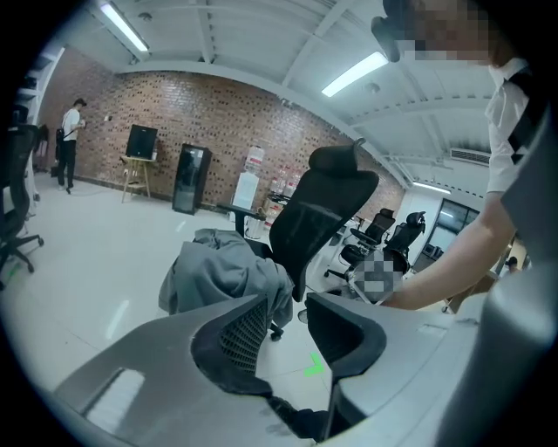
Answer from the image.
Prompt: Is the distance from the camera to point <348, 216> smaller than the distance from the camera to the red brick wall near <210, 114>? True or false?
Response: True

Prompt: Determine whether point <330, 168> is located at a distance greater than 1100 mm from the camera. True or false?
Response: False

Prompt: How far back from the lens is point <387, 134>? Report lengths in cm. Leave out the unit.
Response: 206.1

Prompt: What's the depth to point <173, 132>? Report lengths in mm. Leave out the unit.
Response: 1579

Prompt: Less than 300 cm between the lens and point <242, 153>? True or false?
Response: True

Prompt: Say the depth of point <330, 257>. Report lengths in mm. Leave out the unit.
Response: 2113

